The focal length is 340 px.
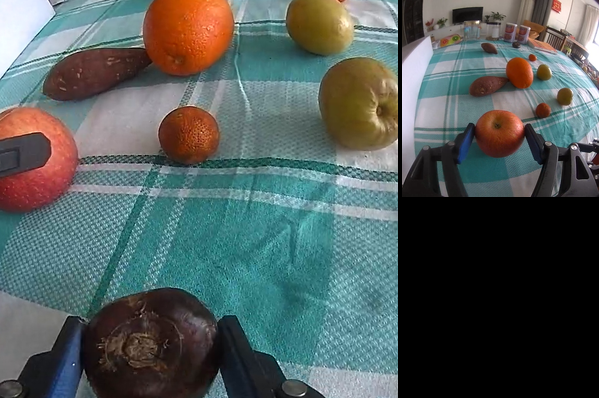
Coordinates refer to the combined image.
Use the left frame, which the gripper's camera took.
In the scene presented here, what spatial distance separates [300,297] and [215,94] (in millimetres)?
146

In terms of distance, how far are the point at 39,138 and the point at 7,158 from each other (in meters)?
0.020

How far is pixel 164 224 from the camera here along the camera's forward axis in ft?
0.537

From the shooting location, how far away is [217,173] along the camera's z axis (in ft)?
0.579

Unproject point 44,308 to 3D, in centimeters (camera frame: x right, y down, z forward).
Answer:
(-7.6, 5.4, 14.8)

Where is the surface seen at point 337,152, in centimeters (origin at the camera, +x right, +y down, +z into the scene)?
(7.4, -2.6, 16.8)

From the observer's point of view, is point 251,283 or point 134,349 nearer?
point 134,349

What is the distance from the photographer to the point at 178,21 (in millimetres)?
203

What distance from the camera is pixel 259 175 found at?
16.7cm

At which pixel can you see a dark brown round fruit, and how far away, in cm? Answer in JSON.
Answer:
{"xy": [150, 355], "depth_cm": 8.8}

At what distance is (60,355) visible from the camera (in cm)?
8.0

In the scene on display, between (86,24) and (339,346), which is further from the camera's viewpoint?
(86,24)

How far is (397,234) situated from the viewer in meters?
0.134

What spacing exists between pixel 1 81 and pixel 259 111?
1.121 feet

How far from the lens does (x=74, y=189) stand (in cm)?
19.4

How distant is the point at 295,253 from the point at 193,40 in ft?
0.491

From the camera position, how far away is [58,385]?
69 mm
